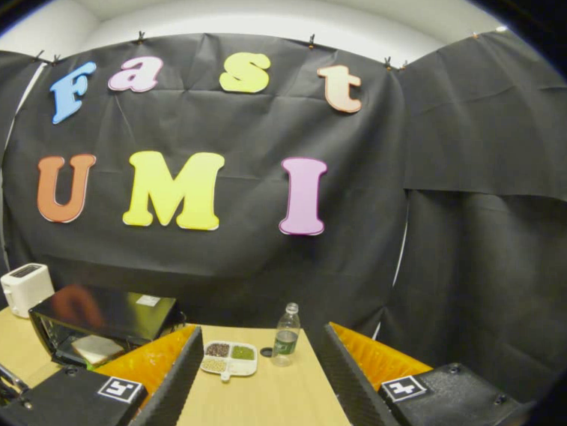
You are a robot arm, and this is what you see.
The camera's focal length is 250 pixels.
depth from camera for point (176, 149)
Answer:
726 mm
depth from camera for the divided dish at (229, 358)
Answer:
518 mm
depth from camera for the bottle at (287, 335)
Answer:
511 mm
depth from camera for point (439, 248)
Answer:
661 mm
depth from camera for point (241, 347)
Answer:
574 mm
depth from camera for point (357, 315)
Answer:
821 mm
